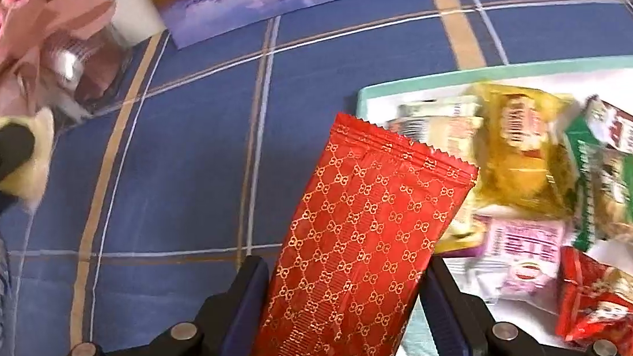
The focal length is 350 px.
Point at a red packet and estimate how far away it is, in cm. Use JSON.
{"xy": [379, 199], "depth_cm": 12.5}
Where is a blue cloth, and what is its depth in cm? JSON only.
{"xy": [194, 170], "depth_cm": 33.6}
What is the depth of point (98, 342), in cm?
27.1
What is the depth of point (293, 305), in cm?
11.1
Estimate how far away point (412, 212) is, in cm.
12.1
